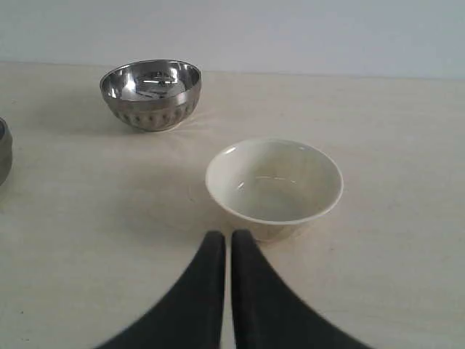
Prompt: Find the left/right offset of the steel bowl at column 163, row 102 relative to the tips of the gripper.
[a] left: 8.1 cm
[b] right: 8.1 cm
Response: a

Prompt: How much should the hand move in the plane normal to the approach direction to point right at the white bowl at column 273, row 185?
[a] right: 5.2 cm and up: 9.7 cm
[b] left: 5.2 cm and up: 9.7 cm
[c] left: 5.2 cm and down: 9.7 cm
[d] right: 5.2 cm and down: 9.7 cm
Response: d

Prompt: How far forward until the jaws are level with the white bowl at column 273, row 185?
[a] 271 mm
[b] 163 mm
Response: a

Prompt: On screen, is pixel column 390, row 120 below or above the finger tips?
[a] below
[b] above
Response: b

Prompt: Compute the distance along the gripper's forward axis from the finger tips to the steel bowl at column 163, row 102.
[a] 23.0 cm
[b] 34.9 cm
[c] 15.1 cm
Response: b

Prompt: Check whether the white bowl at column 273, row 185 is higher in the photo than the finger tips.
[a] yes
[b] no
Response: a

